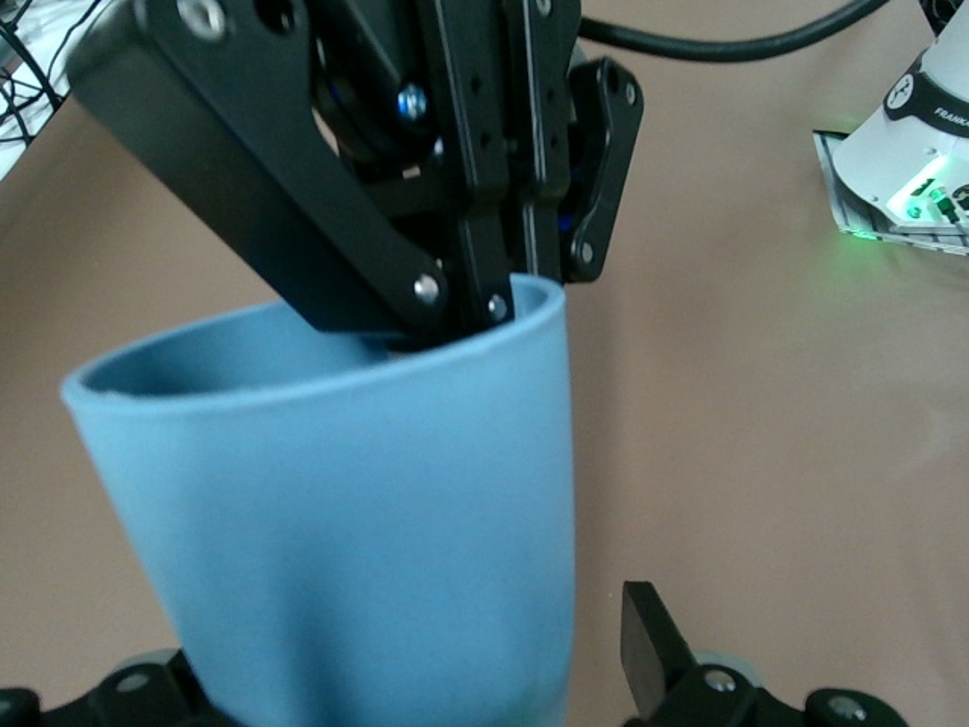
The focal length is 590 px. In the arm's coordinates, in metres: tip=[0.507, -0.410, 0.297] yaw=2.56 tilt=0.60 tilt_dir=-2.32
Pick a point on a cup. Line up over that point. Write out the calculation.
Cup: pixel (365, 517)
Spot straight below the gripper: (452, 591)
Offset right in the image ≈ -0.017 m
Offset up in the image ≈ -0.001 m
Image right, in the arm's axes = (cos(yaw), sin(yaw)) = (cos(2.56), sin(2.56)) = (-0.836, 0.549)
Image up, in the arm's axes = (-sin(yaw), cos(yaw)) = (-0.549, -0.836)
Move = offset right · image right + offset up · image up = -0.017 · (-0.836, 0.549) + (-0.001) · (-0.549, -0.836) = (0.015, -0.008) m
Goal = tip + move = (0.507, -0.410) + (0.015, -0.008) = (0.522, -0.418) m
Length of the move = √(0.015² + (-0.008)²) = 0.017 m
Lined up before the move (within 0.02 m)? 0.017 < 0.02, so yes
